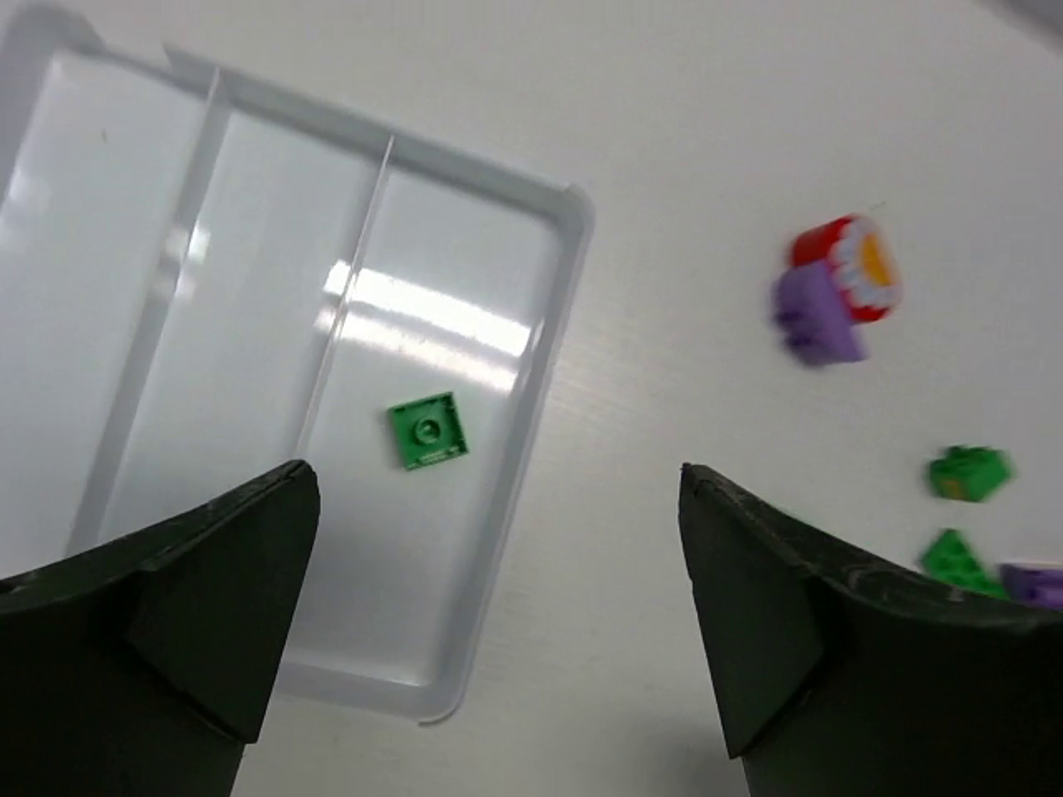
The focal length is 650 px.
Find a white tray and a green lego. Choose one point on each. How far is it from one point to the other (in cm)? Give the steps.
White tray: pixel (244, 266), depth ≈ 31.9 cm
Green lego: pixel (429, 435), depth ≈ 32.7 cm
Difference across the image ≈ 12.3 cm
Depth difference = 32.7 − 31.9 = 0.8 cm
Distance = √(difference across the image² + depth difference²) = √(12.3² + 0.8²) = 12.3 cm
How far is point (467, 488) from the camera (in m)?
0.34
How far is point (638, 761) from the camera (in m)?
0.37
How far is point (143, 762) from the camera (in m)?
0.08
